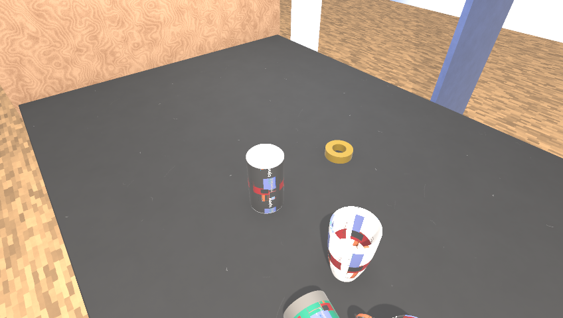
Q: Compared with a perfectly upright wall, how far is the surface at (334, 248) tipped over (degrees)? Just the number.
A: 2
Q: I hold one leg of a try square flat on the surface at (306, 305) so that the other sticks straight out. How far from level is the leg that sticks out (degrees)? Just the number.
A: 79
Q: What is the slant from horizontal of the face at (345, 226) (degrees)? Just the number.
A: 86
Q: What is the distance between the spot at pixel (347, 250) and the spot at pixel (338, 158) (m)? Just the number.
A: 0.307
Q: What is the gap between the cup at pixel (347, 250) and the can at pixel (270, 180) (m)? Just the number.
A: 0.126
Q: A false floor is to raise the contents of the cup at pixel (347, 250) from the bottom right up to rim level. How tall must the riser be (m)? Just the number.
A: 0.109
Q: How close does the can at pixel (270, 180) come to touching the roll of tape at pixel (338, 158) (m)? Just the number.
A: 0.152
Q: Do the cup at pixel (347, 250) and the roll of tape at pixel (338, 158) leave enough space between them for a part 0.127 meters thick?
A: yes
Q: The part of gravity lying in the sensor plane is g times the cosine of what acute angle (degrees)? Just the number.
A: 40
